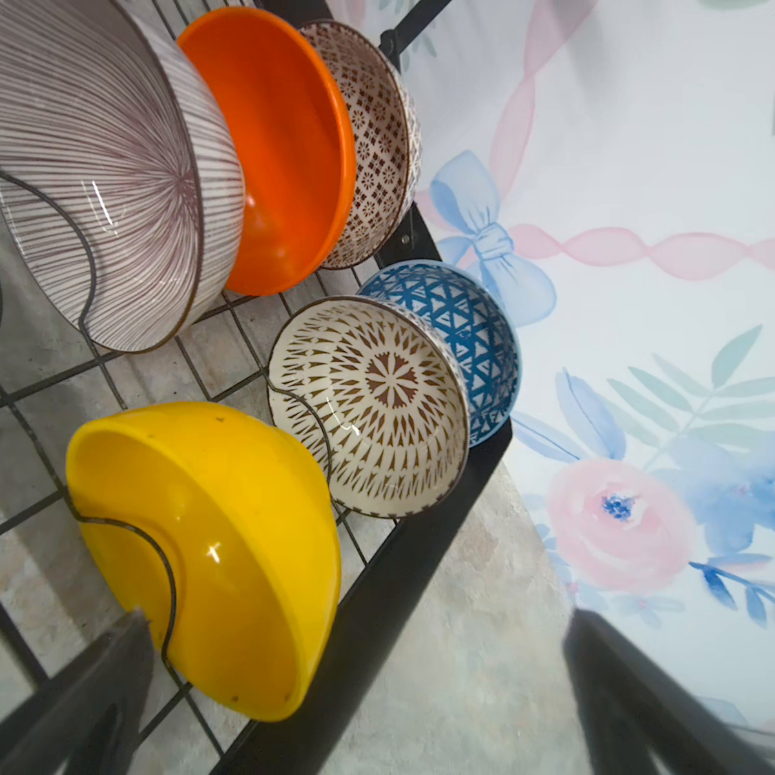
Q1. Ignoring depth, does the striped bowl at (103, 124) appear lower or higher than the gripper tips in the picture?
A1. Higher.

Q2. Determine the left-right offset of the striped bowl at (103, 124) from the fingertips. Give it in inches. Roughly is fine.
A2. 4 in to the left.

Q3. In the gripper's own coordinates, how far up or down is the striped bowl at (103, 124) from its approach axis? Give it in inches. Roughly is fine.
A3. 4 in up.

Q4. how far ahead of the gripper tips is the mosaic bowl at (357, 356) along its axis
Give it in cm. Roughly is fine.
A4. 18 cm.

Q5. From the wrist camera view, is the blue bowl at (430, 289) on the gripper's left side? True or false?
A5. False.

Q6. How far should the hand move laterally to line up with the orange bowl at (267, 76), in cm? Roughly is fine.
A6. 4 cm to the left.

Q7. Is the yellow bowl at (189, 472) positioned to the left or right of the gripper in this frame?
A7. Left.

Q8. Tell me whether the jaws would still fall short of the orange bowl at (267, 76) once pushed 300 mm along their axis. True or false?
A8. False.

